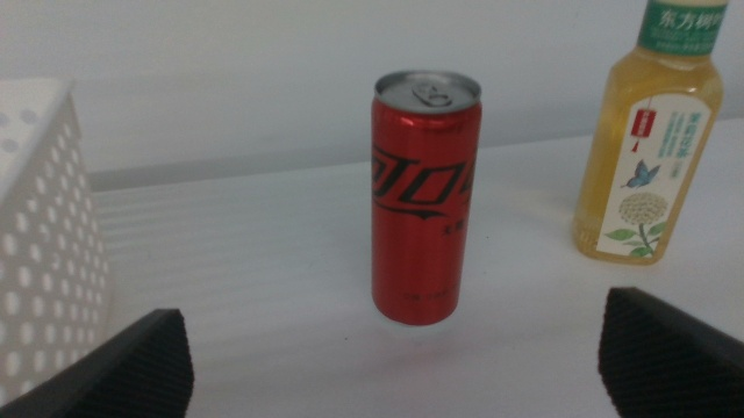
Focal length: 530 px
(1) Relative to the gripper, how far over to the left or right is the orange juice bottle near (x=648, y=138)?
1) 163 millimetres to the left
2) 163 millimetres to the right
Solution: 2)
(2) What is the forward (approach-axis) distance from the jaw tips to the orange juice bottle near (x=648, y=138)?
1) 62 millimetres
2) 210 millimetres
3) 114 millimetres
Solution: 2)
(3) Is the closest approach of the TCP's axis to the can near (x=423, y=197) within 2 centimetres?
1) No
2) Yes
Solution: 1)
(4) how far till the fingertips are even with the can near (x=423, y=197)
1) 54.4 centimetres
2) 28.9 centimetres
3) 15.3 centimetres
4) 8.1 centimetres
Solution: 3)
